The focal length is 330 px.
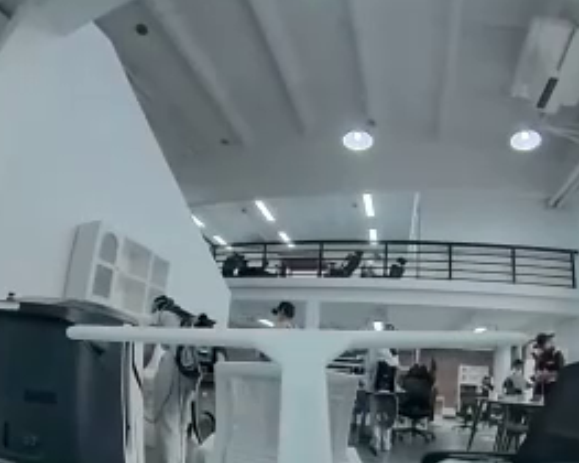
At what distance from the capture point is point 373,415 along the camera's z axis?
3.07 m

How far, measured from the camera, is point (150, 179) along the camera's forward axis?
3439mm

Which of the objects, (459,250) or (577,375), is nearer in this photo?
(577,375)

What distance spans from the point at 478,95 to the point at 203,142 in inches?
202.61

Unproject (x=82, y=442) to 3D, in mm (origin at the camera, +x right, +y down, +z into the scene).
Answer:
(-739, 680, 880)

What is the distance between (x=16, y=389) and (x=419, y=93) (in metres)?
6.08

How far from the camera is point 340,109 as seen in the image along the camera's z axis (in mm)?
6072

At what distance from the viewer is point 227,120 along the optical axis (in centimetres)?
641.9

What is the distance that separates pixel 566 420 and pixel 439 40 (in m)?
5.13

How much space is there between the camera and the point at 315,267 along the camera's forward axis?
6.40m

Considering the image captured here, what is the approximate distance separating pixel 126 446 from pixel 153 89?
6.14 meters

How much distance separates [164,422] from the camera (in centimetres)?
171.4

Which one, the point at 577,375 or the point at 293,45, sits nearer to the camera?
the point at 577,375

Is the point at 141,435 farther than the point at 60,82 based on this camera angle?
No

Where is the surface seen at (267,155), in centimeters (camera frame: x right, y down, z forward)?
(-42.7, -150.6, 677.1)

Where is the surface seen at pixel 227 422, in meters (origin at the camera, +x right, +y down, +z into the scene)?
(-0.197, 0.579, 0.898)

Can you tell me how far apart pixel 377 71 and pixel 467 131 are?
193.1 centimetres

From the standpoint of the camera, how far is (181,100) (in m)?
6.12

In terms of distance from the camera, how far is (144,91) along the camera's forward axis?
5897 millimetres

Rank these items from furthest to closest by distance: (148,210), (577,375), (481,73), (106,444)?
(481,73)
(148,210)
(106,444)
(577,375)

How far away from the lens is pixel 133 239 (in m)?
2.85

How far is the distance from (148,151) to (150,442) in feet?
9.27

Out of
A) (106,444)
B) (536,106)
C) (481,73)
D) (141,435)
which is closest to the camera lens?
(106,444)
